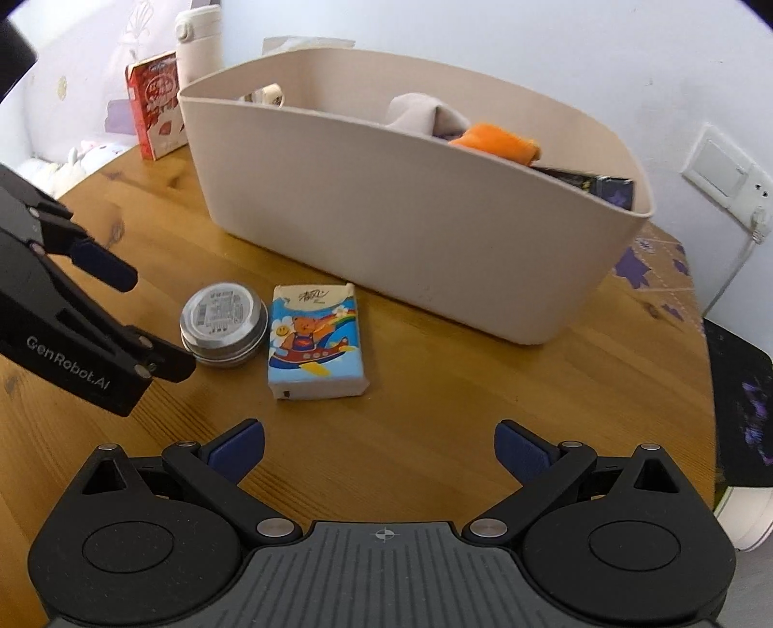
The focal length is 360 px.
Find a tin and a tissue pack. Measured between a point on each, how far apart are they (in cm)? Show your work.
Tin: at (222, 323), depth ≈ 18.3 cm
Tissue pack: at (314, 340), depth ≈ 18.5 cm
Gap in the image plane ≈ 5.3 cm
Depth gap = 18.5 − 18.3 = 0.2 cm
Distance = √(gap in the image plane² + depth gap²) = √(5.3² + 0.2²) = 5.3 cm
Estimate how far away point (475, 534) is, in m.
0.06
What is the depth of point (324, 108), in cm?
30.9
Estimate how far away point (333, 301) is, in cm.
19.9
